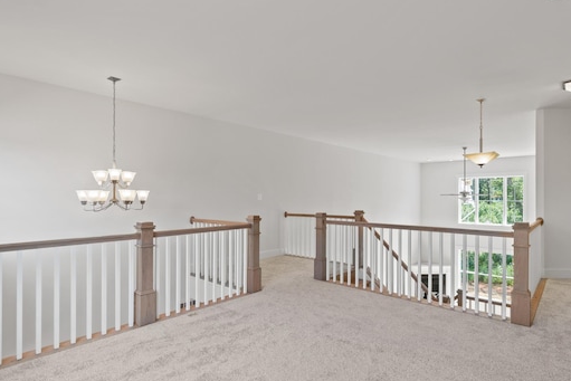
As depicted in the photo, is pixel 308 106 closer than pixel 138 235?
No

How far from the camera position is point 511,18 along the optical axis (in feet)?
8.03

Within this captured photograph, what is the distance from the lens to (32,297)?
3.82 m

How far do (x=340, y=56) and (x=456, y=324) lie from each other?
2.76m

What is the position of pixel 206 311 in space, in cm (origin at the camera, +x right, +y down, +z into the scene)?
(-84, 129, 358)

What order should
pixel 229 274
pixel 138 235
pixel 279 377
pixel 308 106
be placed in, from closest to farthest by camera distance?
pixel 279 377, pixel 138 235, pixel 229 274, pixel 308 106

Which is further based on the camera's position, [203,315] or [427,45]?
[203,315]

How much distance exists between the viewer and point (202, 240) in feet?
14.2

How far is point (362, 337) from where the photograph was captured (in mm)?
2859

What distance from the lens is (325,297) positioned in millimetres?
4031

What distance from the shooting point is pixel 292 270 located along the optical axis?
17.8ft

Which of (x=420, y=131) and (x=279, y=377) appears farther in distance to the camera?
(x=420, y=131)

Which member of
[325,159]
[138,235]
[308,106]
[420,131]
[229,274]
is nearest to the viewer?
[138,235]

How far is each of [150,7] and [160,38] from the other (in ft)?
1.57

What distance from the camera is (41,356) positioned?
259 centimetres

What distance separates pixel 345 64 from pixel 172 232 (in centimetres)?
245

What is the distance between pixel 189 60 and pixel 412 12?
2.07 m

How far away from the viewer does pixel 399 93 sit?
4264 millimetres

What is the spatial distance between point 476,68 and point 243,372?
3518 mm

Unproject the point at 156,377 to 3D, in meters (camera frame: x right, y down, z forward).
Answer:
(-0.87, 1.27, 2.28)

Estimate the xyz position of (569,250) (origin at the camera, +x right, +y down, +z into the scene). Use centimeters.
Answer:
(418, 89, 485)

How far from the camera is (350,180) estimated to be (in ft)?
29.1

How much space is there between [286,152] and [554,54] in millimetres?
4765
